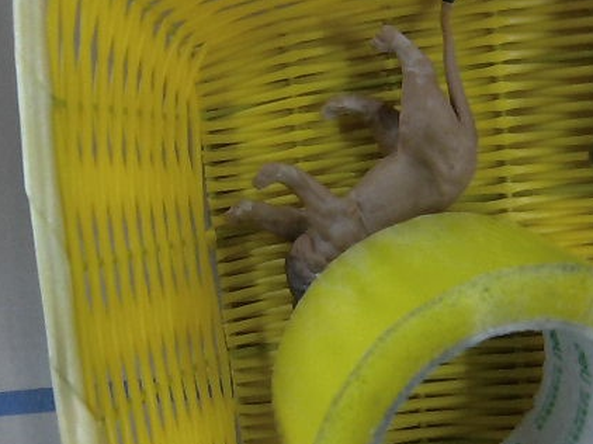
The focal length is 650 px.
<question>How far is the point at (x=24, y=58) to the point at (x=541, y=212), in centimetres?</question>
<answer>17.1 centimetres.</answer>
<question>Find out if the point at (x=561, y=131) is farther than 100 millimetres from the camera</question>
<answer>Yes.</answer>
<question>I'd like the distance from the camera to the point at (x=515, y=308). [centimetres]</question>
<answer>15.4 centimetres.</answer>
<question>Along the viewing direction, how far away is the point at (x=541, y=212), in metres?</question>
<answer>0.224 metres.</answer>
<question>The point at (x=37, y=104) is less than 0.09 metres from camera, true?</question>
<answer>No.</answer>
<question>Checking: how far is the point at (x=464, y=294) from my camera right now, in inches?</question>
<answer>6.0 inches.</answer>
